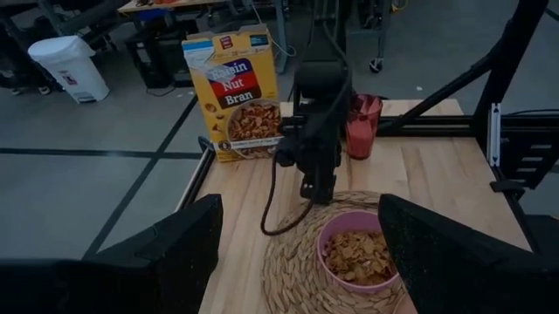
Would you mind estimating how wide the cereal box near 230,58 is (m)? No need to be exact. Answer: 0.20 m
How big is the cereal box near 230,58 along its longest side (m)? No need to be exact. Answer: 0.33 m
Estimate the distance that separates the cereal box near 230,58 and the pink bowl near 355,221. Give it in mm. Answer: 447 mm
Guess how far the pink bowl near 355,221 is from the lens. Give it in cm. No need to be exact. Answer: 55 cm
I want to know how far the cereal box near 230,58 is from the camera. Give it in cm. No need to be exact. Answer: 64 cm
